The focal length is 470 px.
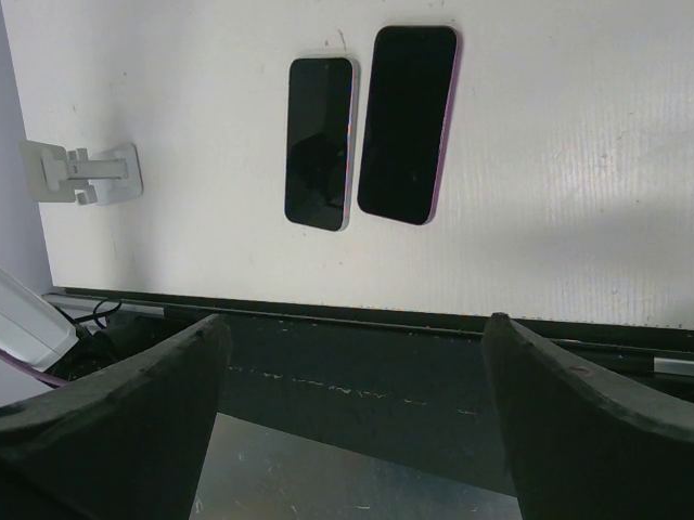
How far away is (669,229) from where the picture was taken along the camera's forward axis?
28.1 cm

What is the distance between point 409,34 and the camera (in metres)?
0.35

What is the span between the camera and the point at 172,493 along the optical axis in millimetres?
106

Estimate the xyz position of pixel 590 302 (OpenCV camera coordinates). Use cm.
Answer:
(16.8, 2.9, 31.5)

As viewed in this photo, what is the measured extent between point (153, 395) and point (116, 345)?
0.58m

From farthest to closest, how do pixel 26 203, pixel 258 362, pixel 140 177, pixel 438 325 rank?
pixel 26 203 → pixel 140 177 → pixel 258 362 → pixel 438 325

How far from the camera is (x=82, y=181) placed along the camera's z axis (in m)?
0.54

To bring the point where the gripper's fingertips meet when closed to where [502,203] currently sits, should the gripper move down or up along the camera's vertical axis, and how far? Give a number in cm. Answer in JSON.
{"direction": "up", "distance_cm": 6.1}

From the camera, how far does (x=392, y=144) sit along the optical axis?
1.227 feet

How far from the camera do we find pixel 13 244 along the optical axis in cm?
77.1

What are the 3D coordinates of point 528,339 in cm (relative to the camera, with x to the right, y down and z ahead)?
(4.5, 2.0, 11.3)

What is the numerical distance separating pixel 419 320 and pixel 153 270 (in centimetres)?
37.7

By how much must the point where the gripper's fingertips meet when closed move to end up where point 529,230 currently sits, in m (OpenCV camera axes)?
(0.127, -0.040, 0.181)

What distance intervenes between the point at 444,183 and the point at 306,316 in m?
0.20

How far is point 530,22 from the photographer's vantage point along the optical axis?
12.12 inches

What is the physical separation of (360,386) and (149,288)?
0.34 m

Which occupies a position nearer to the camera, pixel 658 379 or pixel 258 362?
pixel 658 379

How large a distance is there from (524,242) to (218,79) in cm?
34.6

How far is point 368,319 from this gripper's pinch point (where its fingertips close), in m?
0.28

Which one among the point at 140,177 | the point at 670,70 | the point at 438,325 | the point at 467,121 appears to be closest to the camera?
the point at 670,70

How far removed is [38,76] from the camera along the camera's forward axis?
27.41 inches

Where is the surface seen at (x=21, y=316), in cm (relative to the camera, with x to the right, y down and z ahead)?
(-32.4, 5.7, 47.3)

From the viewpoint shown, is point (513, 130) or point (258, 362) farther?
point (258, 362)

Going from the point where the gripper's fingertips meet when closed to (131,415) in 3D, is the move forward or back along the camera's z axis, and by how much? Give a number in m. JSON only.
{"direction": "back", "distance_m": 0.061}

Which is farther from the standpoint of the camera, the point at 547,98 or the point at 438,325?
the point at 438,325

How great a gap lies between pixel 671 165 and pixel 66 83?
72.1 cm

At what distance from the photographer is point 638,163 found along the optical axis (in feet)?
0.94
